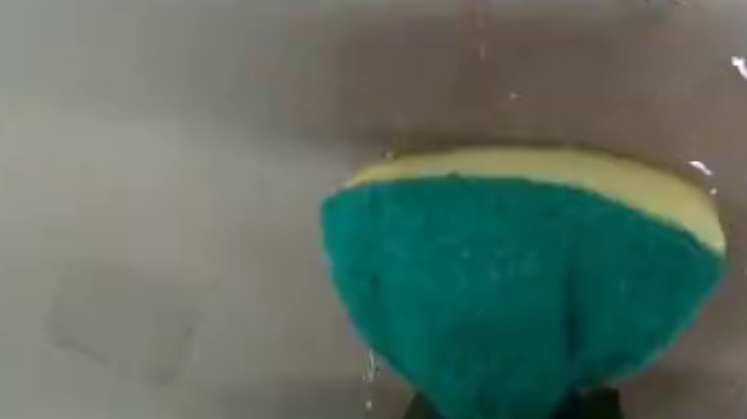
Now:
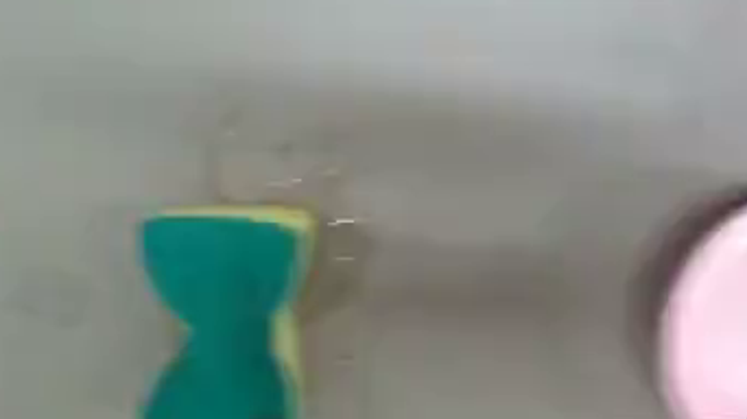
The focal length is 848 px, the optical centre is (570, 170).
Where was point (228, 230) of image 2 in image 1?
[536, 217]
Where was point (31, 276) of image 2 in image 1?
[85, 282]
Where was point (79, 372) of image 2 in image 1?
out of view
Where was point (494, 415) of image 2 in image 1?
out of view
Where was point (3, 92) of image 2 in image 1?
out of view
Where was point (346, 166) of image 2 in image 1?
out of view
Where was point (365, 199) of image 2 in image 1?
out of view
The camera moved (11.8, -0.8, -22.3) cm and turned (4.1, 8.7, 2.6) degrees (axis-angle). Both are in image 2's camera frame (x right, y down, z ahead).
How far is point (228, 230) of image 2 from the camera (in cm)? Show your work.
In image 1: (536, 217)
Lens distortion: small
Without the rotation = (536, 217) rotated by (-4.1, -8.7, -2.6) degrees = (408, 284)
Parallax in x = 408 − 228 = 180 px
Pixels from centre = 408 − 570 = -162 px
Depth = (focal length × move right − pixels from centre × move ahead) / parallax = (848 × 11.8 − (-162) × (-22.3)) / 180 = (10006.4 − 3612.6) / 180 = 6393.8 / 180 = 35.5 cm
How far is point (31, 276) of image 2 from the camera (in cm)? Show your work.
In image 1: (85, 282)
Lens distortion: small
Without the rotation = (85, 282) rotated by (-4.1, -8.7, -2.6) degrees = (-104, 388)
Parallax in x = -104 − 31 = -135 px
Pixels from centre = -104 − 570 = -674 px
Depth = (focal length × move right − pixels from centre × move ahead) / parallax = (848 × 11.8 − (-674) × (-22.3)) / (-135) = (10006.4 − 15030.2) / (-135) = -5023.8 / (-135) = 37.2 cm
